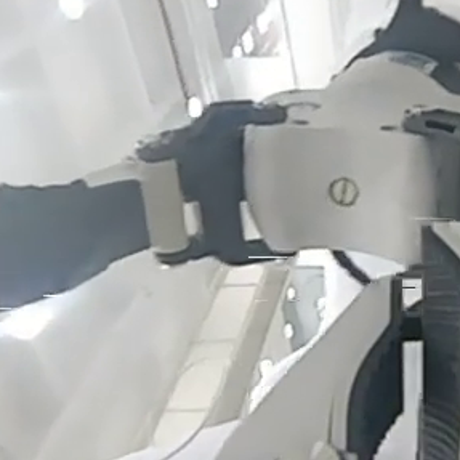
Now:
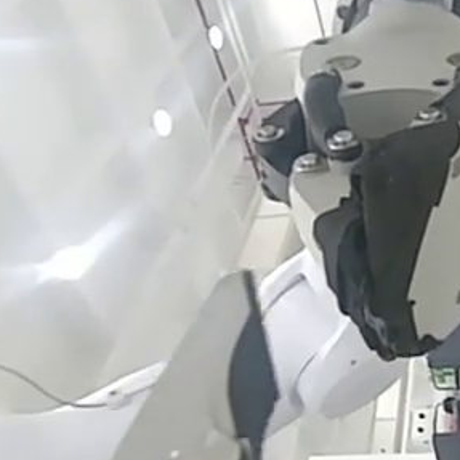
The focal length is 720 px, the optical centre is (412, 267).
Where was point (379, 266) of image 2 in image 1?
moved
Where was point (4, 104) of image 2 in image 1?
out of view
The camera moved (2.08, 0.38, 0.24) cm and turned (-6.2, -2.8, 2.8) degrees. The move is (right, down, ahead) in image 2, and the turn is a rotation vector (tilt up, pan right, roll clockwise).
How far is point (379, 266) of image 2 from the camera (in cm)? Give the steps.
Same point in image 1: it moved, so can't triangulate
Estimated depth: about 17.0 cm
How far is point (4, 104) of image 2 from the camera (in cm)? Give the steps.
Same point in image 1: out of view, so can't triangulate
Estimated depth: about 496.8 cm
